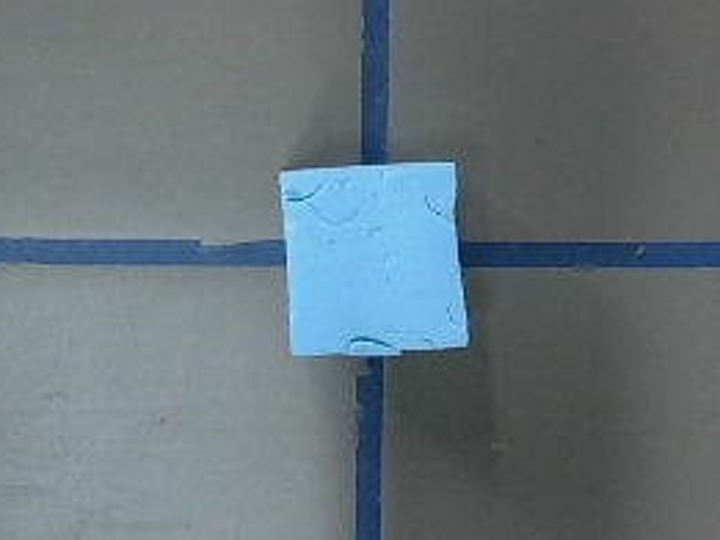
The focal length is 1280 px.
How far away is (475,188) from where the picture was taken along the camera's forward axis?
1.573 ft

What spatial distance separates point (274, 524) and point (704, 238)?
19.6cm

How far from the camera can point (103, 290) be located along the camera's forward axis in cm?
47.9

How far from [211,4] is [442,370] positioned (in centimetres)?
16.2

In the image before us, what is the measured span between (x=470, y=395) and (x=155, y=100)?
162 millimetres

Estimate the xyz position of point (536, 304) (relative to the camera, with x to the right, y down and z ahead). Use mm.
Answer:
(66, 13, 485)

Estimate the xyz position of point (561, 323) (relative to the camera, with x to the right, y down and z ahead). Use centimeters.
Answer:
(7.6, 2.0, 48.6)

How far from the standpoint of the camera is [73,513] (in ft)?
1.60

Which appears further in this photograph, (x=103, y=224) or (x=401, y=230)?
(x=103, y=224)

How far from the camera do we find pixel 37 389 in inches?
18.97

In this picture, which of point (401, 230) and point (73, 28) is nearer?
point (401, 230)

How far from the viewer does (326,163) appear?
476 mm

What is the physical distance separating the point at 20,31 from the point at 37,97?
25 millimetres

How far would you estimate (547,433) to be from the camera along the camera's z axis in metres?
0.49

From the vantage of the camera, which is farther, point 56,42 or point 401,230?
point 56,42

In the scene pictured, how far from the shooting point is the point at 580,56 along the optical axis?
1.559 ft

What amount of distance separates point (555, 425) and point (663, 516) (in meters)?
0.06

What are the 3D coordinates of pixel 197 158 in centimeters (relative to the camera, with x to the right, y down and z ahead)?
(-6.1, -4.2, 47.4)

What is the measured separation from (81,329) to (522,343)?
16.7 centimetres

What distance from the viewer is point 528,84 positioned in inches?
18.72

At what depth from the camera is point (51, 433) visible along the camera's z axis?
19.06 inches
